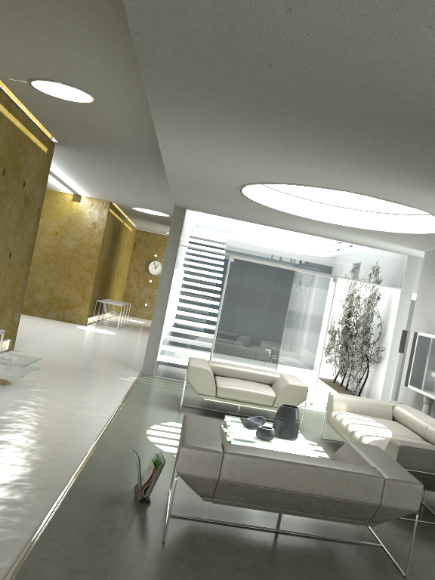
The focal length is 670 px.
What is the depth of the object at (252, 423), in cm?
667.9
